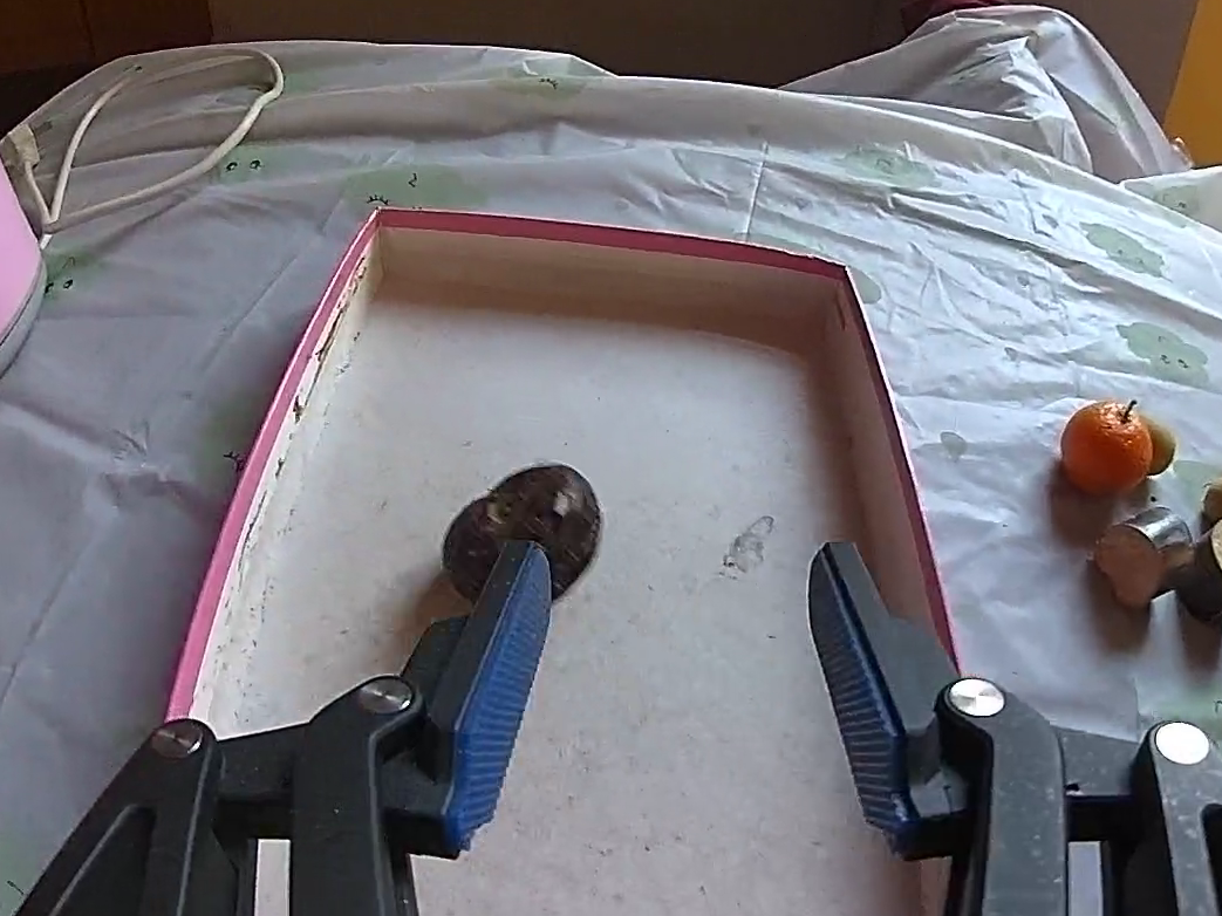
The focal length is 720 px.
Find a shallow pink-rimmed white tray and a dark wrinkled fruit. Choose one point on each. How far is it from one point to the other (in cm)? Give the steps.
Shallow pink-rimmed white tray: pixel (677, 889), depth ≈ 13.9 cm
Dark wrinkled fruit: pixel (547, 503), depth ≈ 18.2 cm
Offset in the image plane ≈ 9.5 cm
Depth offset = 18.2 - 13.9 = 4.3 cm
Distance = sqrt(offset in the image plane^2 + depth offset^2) = sqrt(9.5^2 + 4.3^2) = 10.4 cm
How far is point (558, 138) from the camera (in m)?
0.355
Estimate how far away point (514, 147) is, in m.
0.346
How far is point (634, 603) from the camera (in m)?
0.193
